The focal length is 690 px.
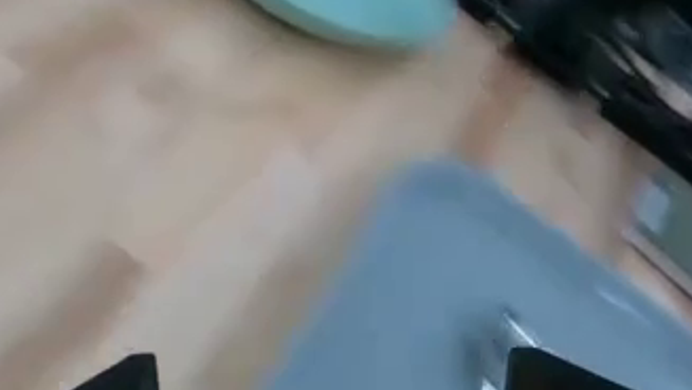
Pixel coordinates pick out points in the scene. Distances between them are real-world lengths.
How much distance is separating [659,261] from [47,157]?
1.603ft

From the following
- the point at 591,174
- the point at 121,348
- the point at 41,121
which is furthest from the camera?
the point at 591,174

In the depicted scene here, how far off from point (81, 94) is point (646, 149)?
0.561 meters

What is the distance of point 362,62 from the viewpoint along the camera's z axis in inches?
22.39

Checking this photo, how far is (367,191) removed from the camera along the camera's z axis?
1.553 ft

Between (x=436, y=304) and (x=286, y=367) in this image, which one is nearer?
(x=286, y=367)

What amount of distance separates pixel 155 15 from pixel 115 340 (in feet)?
0.824

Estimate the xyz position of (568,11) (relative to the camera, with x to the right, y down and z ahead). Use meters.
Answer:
(0.206, -0.170, 0.691)

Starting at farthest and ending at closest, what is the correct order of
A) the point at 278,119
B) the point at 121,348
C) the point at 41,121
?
the point at 278,119
the point at 41,121
the point at 121,348

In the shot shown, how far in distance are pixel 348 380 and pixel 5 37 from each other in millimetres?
282

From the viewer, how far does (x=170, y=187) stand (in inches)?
15.27

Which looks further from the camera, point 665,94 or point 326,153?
point 665,94

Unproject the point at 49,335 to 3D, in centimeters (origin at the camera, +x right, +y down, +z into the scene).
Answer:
(-13.7, 6.4, 29.9)

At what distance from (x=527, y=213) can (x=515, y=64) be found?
245 millimetres

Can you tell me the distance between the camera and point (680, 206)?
2.210 ft

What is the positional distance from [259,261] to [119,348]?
10.1 cm

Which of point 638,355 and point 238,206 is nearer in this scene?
point 238,206

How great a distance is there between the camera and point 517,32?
2.303 feet

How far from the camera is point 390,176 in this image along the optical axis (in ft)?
1.616

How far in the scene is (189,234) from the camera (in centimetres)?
37.5

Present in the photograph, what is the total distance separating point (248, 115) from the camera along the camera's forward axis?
0.461 m

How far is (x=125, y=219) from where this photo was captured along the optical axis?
1.181ft

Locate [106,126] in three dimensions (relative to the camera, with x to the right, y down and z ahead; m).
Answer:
(-0.140, -0.040, 0.393)
